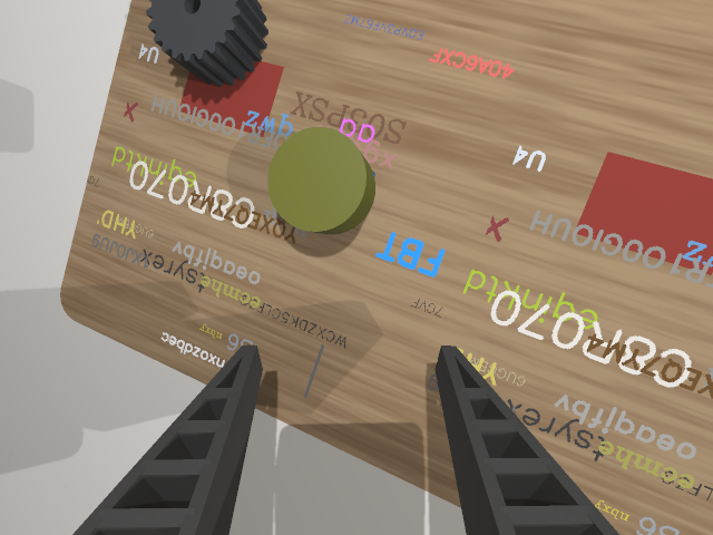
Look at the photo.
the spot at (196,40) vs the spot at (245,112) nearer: spot at (196,40)
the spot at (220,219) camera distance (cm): 16
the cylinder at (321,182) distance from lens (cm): 13
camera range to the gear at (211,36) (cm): 14
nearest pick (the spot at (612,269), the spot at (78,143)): spot at (612,269)
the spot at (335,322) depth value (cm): 15
